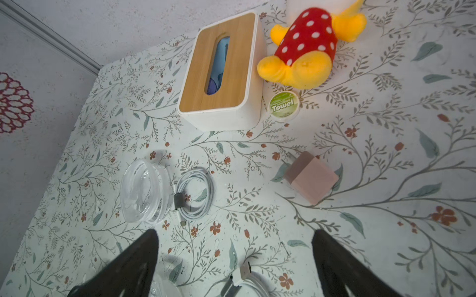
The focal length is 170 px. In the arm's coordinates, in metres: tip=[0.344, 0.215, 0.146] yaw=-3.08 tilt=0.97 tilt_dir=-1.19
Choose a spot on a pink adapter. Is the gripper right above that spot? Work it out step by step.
Pink adapter: at (310, 177)
Where the gripper would land: (282, 233)
Offset right in the image ≈ 0.042 m
Offset up in the image ≈ 0.055 m
Image right, in the arm's axes = (cos(yaw), sin(yaw)) = (cos(-3.08), sin(-3.08)) = (-0.998, -0.062)
Image up, in the arm's axes = (-sin(yaw), cos(yaw)) = (0.062, -0.998)
Move = offset right * image right + offset up * image up = 0.042 * (-0.998, -0.062) + 0.055 * (0.062, -0.998) = (-0.039, -0.057) m
Goal = tip + move = (0.344, 0.215) + (-0.039, -0.057) = (0.305, 0.158) m
Length of the move = sqrt((-0.039)^2 + (-0.057)^2) = 0.069 m
Lined up (within 0.02 m)? 0.069 >= 0.02, so no
